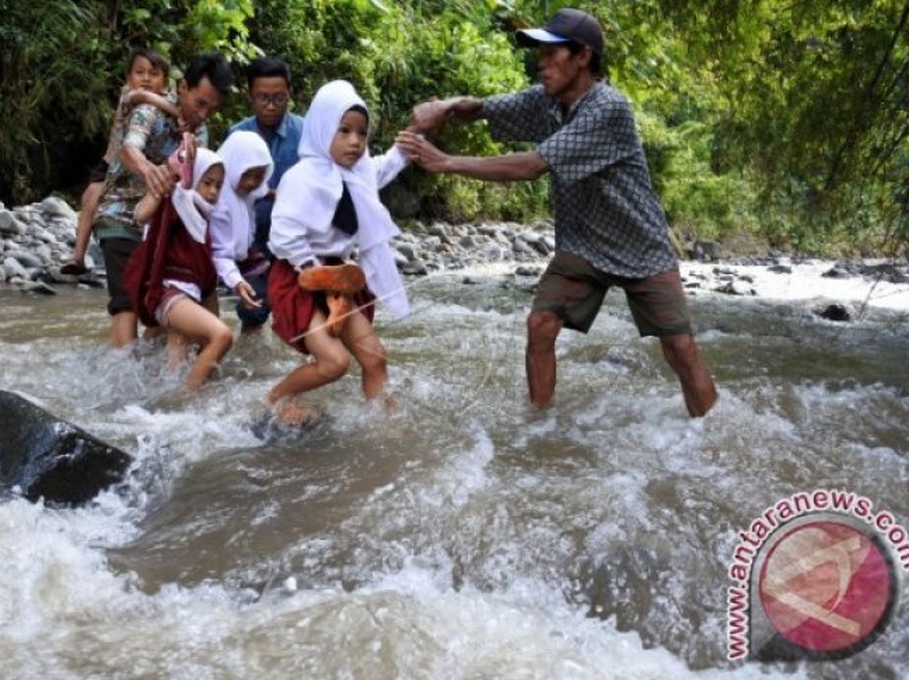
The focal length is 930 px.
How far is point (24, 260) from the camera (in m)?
8.727
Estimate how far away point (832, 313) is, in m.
9.336
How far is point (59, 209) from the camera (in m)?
10.383
